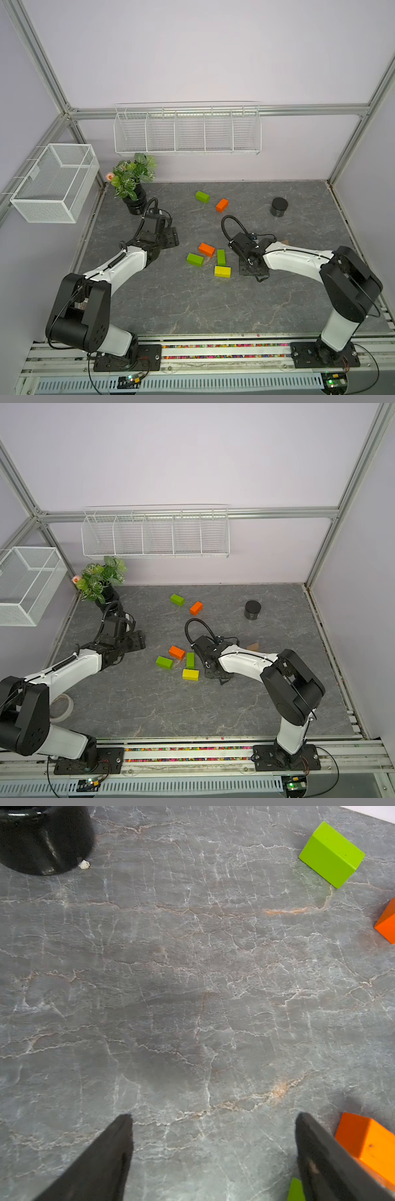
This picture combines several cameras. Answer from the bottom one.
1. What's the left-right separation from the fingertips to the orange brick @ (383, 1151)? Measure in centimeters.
Right by 12.6 centimeters
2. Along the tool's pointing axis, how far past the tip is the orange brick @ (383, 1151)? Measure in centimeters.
3.5 centimeters
